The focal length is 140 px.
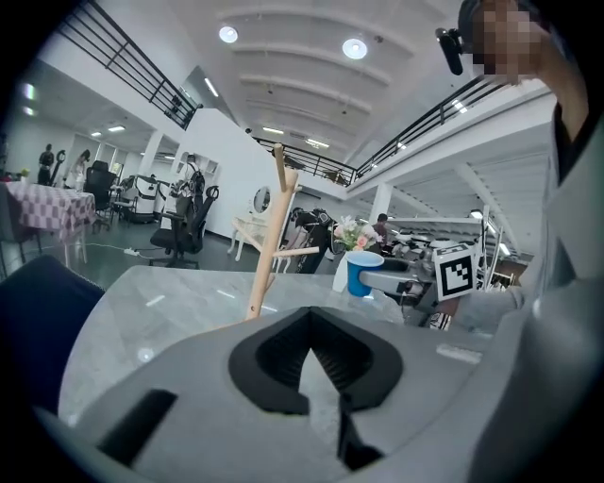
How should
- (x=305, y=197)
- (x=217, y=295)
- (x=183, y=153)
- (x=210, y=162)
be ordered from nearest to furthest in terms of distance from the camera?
1. (x=217, y=295)
2. (x=183, y=153)
3. (x=210, y=162)
4. (x=305, y=197)

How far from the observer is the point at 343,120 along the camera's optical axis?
16.696 ft

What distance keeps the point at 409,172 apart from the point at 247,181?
359.1cm

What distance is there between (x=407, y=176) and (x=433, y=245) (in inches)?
55.99

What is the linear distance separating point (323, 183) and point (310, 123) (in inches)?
151.64

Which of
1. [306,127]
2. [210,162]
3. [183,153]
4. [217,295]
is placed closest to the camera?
[217,295]

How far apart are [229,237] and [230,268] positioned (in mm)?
1770

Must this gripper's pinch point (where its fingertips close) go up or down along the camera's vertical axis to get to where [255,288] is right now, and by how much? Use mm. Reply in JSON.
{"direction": "down", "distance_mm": 24}

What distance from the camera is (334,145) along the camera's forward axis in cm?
704.4

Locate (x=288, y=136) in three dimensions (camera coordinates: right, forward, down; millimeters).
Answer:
(-996, 6945, -5724)

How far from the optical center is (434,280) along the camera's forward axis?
0.167m

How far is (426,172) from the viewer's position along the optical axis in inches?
68.14

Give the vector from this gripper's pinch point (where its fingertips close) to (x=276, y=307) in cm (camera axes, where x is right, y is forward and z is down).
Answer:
(-10.1, 31.7, 16.8)

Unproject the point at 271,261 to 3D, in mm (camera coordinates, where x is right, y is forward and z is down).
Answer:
(-51, 205, 35)

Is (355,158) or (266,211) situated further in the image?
(355,158)

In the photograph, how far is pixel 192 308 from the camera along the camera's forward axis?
0.914ft

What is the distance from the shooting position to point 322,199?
557.1 cm

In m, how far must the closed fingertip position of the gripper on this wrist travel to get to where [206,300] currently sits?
0.379

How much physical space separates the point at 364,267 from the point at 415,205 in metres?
4.360

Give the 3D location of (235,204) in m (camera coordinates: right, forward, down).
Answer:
(-1.861, 3.476, -0.901)

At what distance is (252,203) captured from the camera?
2.795 meters

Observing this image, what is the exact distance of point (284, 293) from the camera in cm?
52.9

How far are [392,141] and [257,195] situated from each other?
357.8 cm

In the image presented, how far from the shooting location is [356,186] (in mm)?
4211

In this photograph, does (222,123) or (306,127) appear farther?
(306,127)

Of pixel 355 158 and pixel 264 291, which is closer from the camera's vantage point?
pixel 264 291

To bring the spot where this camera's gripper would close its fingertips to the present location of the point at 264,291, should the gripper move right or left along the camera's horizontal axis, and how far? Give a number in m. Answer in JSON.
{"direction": "left", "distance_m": 0.073}
